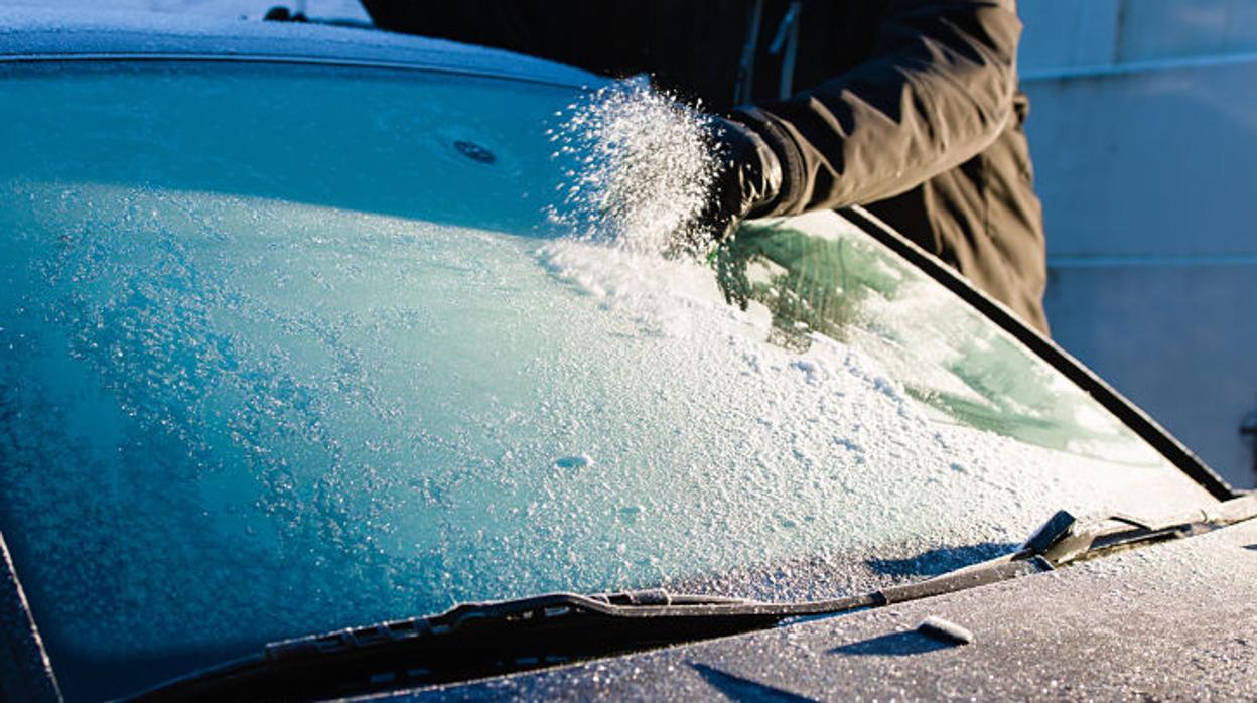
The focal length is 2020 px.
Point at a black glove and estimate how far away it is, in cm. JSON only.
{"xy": [736, 182], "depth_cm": 204.0}
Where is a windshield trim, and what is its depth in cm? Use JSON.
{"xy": [1045, 354], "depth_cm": 220.3}
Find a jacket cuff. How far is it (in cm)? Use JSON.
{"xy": [784, 157], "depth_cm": 210.4}
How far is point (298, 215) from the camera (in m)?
1.78
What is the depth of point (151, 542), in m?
1.51
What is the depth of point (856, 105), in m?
2.31
